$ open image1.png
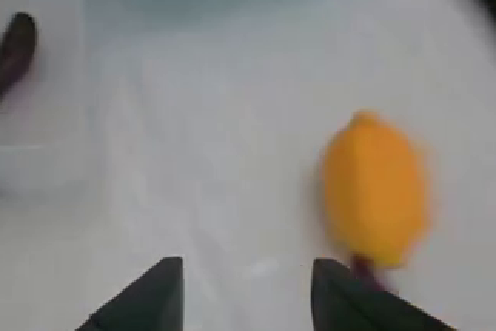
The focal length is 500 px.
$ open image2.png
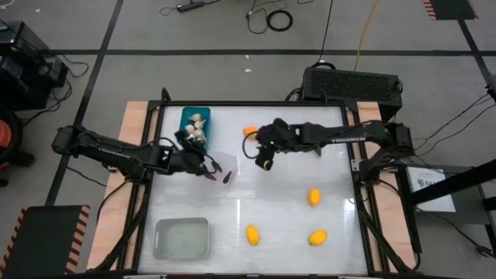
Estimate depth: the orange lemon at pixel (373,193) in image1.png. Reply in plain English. Depth: 239mm.
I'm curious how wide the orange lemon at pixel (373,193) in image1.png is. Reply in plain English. It's about 62mm across.
